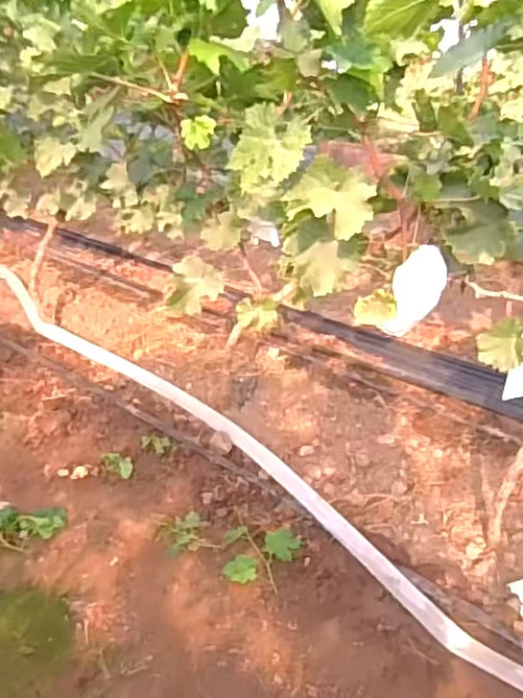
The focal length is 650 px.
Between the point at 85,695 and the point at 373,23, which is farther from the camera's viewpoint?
the point at 85,695

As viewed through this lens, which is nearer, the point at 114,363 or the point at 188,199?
the point at 188,199

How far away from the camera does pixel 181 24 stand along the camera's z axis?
1251mm

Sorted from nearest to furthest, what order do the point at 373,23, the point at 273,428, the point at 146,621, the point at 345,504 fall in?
the point at 373,23, the point at 146,621, the point at 345,504, the point at 273,428

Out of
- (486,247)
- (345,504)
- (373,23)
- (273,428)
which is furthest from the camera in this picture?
(273,428)

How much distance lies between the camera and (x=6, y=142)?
2.65m

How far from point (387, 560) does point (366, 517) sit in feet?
0.61

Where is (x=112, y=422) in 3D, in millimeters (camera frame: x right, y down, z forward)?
(-568, 283, 2490)

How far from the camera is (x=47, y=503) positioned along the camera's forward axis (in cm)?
218.1

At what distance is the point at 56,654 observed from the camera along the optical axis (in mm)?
1731

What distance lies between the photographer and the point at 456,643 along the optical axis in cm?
165.1

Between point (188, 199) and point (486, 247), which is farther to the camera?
point (188, 199)

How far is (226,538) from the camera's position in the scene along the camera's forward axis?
6.455 ft

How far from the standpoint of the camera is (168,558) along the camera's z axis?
1944mm

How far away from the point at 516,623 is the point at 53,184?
7.691ft

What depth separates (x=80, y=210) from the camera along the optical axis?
100.22 inches

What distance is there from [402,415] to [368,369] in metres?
0.35

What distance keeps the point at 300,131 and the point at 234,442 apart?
4.170 ft

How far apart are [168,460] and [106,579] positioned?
0.49 metres

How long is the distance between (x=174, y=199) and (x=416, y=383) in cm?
121.9

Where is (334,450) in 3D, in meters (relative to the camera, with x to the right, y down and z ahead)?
(0.260, 0.364, 2.301)

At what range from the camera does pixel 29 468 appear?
2338 millimetres

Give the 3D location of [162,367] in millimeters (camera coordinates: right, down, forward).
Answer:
(-427, 80, 2822)
